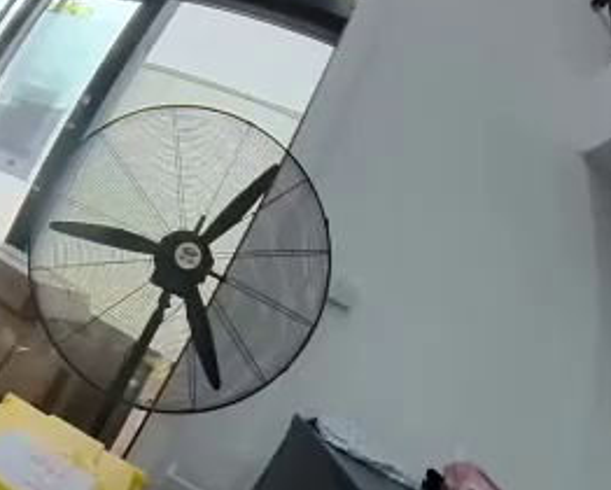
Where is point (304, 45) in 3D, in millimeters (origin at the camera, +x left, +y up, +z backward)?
(-56, 1033, -1899)

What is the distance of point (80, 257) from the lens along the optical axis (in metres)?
0.73

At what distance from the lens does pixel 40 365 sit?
94.5 cm

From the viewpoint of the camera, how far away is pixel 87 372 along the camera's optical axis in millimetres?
710

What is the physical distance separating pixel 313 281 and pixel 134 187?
51.9cm

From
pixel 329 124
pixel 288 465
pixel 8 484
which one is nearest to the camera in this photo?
pixel 8 484

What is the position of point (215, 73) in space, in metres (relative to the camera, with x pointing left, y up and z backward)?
(0.383, 0.871, -1.747)

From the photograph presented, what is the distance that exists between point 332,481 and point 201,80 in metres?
1.78

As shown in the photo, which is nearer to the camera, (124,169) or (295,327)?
(124,169)

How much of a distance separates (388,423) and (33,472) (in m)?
1.10

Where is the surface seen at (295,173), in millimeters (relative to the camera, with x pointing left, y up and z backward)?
(23, 185, -982)

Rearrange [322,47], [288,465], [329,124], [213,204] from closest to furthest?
[288,465]
[213,204]
[329,124]
[322,47]

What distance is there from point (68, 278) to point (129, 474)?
1.655ft

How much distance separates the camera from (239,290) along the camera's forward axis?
914 mm

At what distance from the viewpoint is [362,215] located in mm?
1312

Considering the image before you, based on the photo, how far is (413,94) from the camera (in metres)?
1.48

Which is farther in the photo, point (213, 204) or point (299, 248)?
point (299, 248)

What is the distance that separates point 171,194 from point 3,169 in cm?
130.5

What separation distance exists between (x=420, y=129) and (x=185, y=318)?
1123 mm

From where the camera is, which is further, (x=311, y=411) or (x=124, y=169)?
(x=311, y=411)

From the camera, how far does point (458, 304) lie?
4.324ft

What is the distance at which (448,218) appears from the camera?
1384 mm

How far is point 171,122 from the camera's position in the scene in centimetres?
84.6
